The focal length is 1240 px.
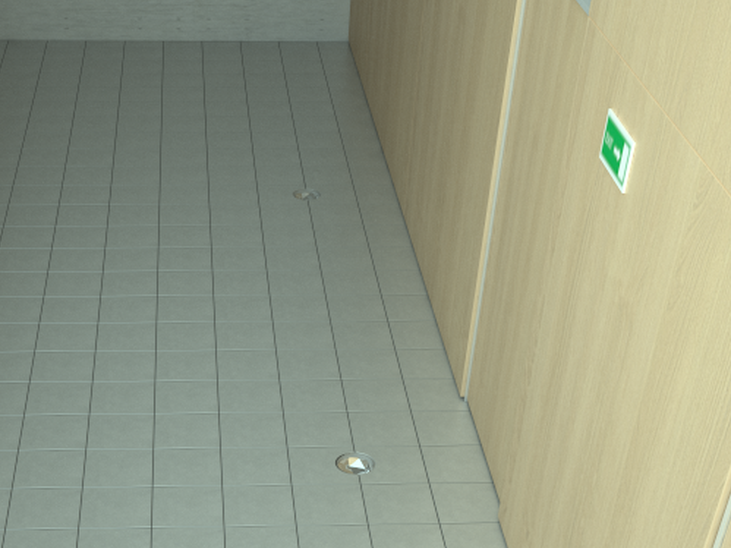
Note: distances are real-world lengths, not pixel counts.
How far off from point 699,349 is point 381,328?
3.81 m

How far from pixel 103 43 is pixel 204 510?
6816 millimetres

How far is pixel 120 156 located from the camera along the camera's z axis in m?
9.38

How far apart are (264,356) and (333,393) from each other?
0.51 meters

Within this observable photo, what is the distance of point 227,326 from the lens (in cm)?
722

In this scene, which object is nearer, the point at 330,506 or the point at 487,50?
the point at 330,506

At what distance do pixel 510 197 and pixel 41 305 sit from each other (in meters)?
2.85

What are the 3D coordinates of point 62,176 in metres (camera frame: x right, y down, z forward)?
(-2.04, -0.63, 9.01)

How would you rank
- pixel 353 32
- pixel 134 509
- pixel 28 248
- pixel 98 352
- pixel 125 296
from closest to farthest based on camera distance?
pixel 134 509 → pixel 98 352 → pixel 125 296 → pixel 28 248 → pixel 353 32

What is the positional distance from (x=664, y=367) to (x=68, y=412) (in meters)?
3.43

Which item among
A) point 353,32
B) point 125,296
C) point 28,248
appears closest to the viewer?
point 125,296

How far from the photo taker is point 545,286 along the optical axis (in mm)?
5142

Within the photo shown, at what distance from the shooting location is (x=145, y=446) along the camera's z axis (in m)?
6.06

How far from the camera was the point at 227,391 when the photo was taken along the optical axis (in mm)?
6568

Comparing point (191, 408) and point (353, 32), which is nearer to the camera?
point (191, 408)

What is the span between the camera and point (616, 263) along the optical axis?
4322 millimetres

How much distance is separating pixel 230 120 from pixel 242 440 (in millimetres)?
4368

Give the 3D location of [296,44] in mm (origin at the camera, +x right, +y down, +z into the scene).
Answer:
(-606, -1801, 11809)

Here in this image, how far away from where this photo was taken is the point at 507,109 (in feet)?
19.8

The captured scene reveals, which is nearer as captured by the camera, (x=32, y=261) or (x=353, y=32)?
(x=32, y=261)

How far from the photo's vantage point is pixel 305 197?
8908mm

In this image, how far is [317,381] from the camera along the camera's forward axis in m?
6.71

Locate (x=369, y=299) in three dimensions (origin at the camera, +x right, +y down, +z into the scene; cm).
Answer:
(3, 15, 760)
